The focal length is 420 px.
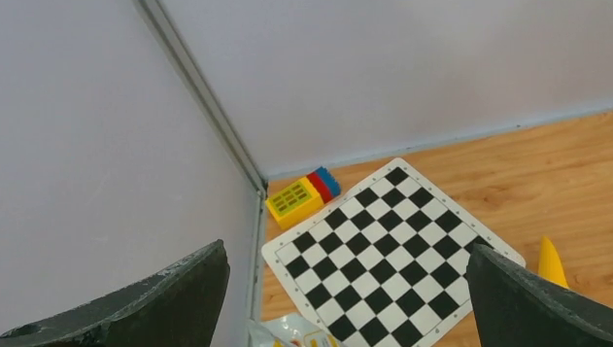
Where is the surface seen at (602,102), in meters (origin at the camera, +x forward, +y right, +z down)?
(0.776, 0.583, -0.142)

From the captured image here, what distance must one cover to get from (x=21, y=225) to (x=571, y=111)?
0.891 meters

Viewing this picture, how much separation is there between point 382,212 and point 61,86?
529mm

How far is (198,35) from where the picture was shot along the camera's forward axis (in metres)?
0.719

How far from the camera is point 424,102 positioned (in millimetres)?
796

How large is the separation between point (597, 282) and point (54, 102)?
29.12 inches

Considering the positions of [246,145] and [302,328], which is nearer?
[302,328]

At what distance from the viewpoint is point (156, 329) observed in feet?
0.313

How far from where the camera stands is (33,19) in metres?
0.461

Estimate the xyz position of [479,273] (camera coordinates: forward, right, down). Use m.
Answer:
(0.128, 0.055, 0.032)

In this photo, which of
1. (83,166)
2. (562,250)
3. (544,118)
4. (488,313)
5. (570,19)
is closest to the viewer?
(488,313)

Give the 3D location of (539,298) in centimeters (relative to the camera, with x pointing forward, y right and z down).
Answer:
(8.8, 5.3, 2.8)

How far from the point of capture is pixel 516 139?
798 millimetres

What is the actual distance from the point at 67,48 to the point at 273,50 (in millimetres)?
322

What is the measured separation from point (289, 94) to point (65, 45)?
0.379m

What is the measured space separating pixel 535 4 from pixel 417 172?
13.75 inches

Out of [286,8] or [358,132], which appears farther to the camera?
[358,132]

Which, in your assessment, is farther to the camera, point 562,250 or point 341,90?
point 341,90

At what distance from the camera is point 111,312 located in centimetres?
8.6

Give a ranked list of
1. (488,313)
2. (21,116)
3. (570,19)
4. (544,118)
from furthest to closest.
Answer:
(544,118) > (570,19) > (21,116) > (488,313)

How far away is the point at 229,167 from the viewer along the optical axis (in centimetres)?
85.0

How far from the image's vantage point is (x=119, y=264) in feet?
1.635

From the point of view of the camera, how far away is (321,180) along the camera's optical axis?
0.837 metres
